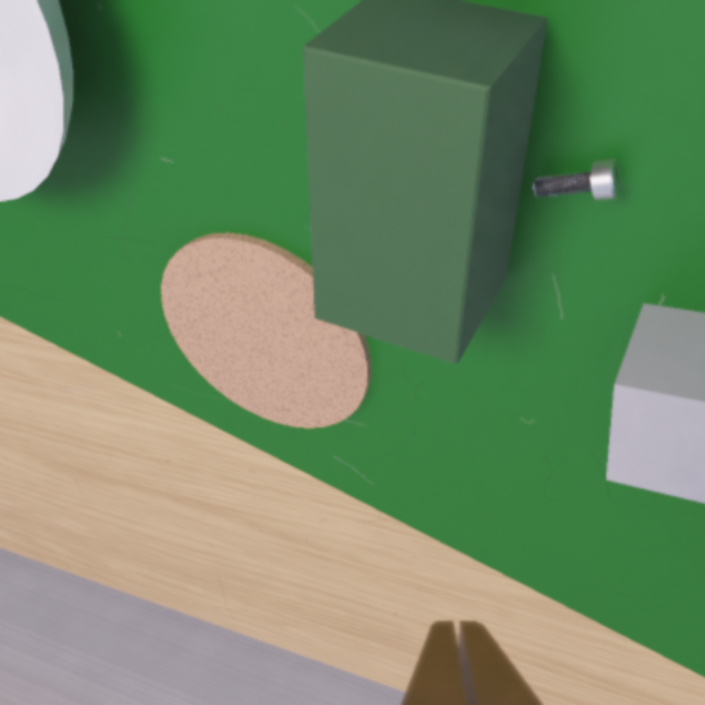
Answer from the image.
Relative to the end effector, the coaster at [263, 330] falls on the left.
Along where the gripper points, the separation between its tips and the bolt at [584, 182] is 7 inches.
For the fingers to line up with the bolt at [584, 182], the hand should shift 2 inches right.
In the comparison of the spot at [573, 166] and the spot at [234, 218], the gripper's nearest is the spot at [573, 166].
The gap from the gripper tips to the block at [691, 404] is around 6 inches.
